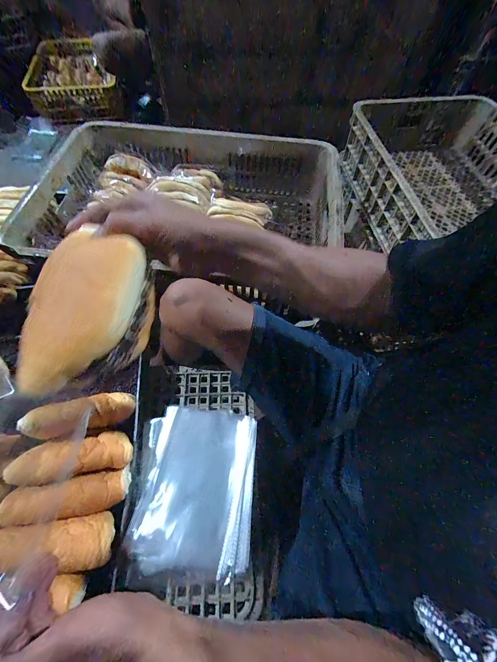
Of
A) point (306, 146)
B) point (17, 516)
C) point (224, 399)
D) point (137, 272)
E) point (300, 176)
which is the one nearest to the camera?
point (137, 272)

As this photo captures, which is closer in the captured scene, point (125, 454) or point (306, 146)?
point (125, 454)

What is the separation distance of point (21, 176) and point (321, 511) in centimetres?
195.5

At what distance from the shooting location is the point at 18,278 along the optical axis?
0.642 meters

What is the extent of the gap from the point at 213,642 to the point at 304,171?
2.782 feet

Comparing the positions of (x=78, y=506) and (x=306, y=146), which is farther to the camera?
(x=306, y=146)

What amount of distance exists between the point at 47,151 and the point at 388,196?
1.664m

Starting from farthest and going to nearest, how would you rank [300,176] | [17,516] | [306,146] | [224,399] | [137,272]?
[300,176] > [306,146] > [224,399] > [17,516] > [137,272]

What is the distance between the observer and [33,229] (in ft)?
1.698

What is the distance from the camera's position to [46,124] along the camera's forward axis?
133.5 centimetres

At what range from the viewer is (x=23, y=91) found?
1.265m

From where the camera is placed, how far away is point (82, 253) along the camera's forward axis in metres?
0.208

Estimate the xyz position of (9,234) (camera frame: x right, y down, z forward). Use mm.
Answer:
(-440, -177, 489)

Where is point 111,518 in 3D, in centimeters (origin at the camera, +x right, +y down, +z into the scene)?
(-19.3, 26.4, 37.4)

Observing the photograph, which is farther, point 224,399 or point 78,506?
point 224,399

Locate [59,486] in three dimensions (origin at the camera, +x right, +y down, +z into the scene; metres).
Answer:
(-0.263, 0.216, 0.369)

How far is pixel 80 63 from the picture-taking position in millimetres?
1559

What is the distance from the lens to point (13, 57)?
122.0 cm

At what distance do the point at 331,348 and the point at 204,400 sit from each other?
0.938ft

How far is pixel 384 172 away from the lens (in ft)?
2.077

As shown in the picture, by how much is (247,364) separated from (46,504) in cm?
32.9

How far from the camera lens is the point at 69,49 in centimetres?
152.3

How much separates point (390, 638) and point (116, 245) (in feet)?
1.242
